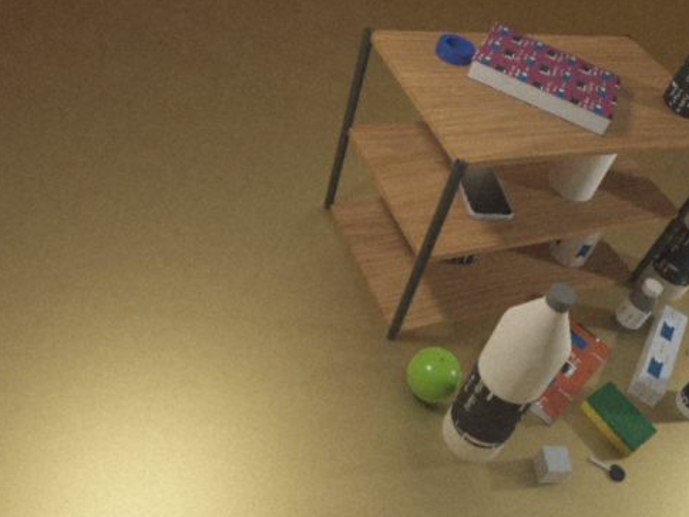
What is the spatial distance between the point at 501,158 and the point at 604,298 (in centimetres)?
50.6

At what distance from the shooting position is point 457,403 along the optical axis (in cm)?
84.4

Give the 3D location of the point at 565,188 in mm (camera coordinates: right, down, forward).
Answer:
(358, -112, 1001)

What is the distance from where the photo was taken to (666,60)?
6.227ft

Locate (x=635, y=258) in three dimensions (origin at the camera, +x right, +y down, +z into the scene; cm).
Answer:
(57.9, 0.1, 121.9)

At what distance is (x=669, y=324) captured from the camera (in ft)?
3.48

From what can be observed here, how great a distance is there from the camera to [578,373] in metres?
0.98

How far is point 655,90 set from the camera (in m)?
0.97

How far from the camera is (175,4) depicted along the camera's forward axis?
150.9 centimetres

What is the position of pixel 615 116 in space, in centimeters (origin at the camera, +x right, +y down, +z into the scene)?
(39.3, -20.6, 88.5)

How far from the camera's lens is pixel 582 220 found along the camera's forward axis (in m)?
0.98

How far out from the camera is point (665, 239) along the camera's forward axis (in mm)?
1083

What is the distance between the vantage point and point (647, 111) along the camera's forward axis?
91.4 centimetres

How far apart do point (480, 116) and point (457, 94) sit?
0.05 metres
